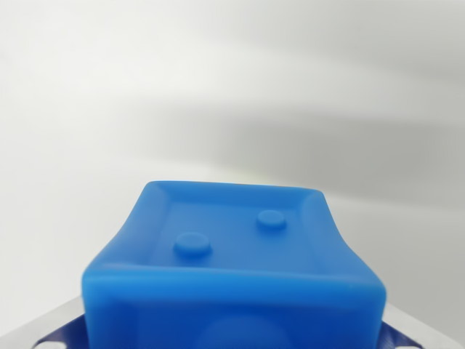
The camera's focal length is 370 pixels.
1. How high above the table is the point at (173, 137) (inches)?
0.0 inches
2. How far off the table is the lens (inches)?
9.9 inches
